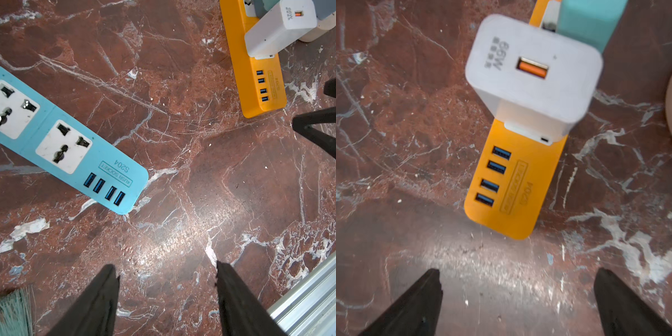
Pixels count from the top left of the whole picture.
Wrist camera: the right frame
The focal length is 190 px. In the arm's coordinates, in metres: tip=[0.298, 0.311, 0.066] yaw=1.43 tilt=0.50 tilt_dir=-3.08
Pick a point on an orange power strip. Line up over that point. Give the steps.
Orange power strip: pixel (510, 186)
Going straight down, the gripper lands at: (527, 238)
Error right in the image ≈ -0.009 m
Error up in the image ≈ 0.041 m
Image right, in the arm's axes = (cos(yaw), sin(yaw)) = (cos(1.43), sin(1.43)) = (0.140, 0.990)
Image up, in the arm's axes = (-sin(yaw), cos(yaw)) = (-0.990, 0.140)
Move = error right × image right + error up × image up = -0.009 × (0.140, 0.990) + 0.041 × (-0.990, 0.140) = (-0.042, -0.003) m
Target = tip + move = (0.298, 0.311) + (-0.042, -0.003) = (0.256, 0.308) m
Length of the move = √((-0.042)² + (-0.003)²) = 0.042 m
Lined up already (within 0.02 m)? 0.042 ≥ 0.02, so no
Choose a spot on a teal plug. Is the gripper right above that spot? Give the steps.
Teal plug: pixel (590, 20)
Going straight down, the gripper lands at: (527, 238)
Error right in the image ≈ 0.031 m
Error up in the image ≈ 0.109 m
Image right, in the arm's axes = (cos(yaw), sin(yaw)) = (cos(1.43), sin(1.43)) = (0.140, 0.990)
Image up, in the arm's axes = (-sin(yaw), cos(yaw)) = (-0.990, 0.140)
Move = error right × image right + error up × image up = 0.031 × (0.140, 0.990) + 0.109 × (-0.990, 0.140) = (-0.104, 0.046) m
Target = tip + move = (0.298, 0.311) + (-0.104, 0.046) = (0.194, 0.357) m
Length of the move = √((-0.104)² + 0.046²) = 0.114 m
Lined up (within 0.02 m)? 0.114 ≥ 0.02, so no
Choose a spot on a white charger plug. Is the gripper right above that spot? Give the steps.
White charger plug: pixel (534, 69)
Going straight down, the gripper lands at: (527, 238)
Error right in the image ≈ 0.008 m
Error up in the image ≈ 0.087 m
Image right, in the arm's axes = (cos(yaw), sin(yaw)) = (cos(1.43), sin(1.43)) = (0.140, 0.990)
Image up, in the arm's axes = (-sin(yaw), cos(yaw)) = (-0.990, 0.140)
Move = error right × image right + error up × image up = 0.008 × (0.140, 0.990) + 0.087 × (-0.990, 0.140) = (-0.085, 0.020) m
Target = tip + move = (0.298, 0.311) + (-0.085, 0.020) = (0.213, 0.331) m
Length of the move = √((-0.085)² + 0.020²) = 0.087 m
Lined up (within 0.02 m)? 0.087 ≥ 0.02, so no
